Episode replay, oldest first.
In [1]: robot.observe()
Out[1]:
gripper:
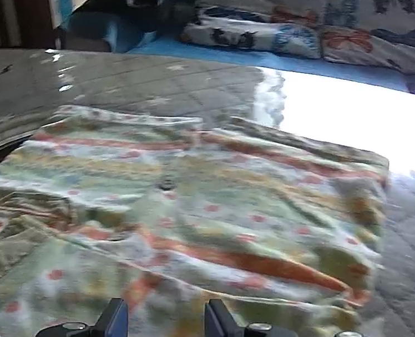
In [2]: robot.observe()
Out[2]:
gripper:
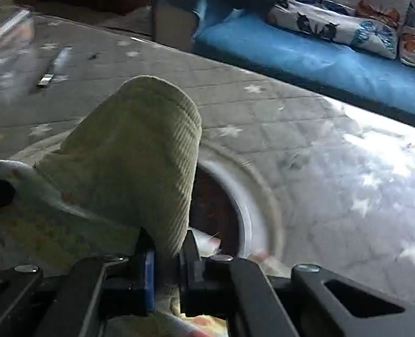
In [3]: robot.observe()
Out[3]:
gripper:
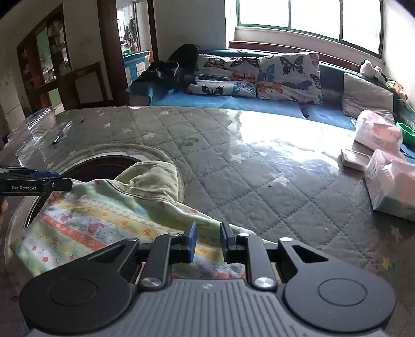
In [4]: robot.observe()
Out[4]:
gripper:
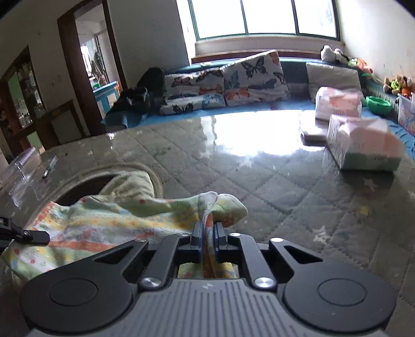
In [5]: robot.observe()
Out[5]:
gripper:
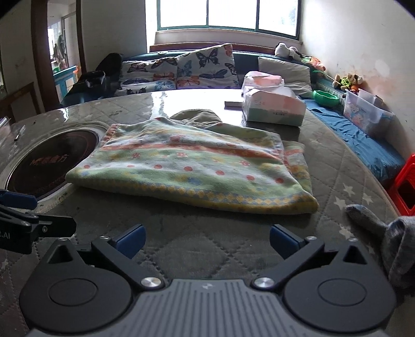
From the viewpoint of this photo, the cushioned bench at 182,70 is 1643mm away.
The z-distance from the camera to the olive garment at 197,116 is 341mm.
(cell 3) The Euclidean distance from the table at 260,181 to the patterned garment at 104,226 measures 197mm.
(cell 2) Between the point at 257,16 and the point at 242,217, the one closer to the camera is the point at 242,217.
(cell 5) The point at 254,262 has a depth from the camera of 158mm.
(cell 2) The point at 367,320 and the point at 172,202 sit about 71mm from each other.
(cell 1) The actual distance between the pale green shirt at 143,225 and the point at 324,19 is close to 1687mm.
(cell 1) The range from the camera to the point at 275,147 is 367mm.
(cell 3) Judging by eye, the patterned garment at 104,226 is 179mm from the camera.
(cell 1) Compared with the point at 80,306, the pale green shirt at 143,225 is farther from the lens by 75mm.
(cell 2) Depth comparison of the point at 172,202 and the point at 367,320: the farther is the point at 172,202.
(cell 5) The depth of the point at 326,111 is 1338mm.
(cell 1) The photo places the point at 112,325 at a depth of 97mm.
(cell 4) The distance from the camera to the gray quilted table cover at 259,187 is 245mm.
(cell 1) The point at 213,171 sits 341mm from the camera.
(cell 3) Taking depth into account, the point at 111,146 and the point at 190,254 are 328mm apart.
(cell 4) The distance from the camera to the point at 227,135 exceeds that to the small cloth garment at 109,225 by 174mm.
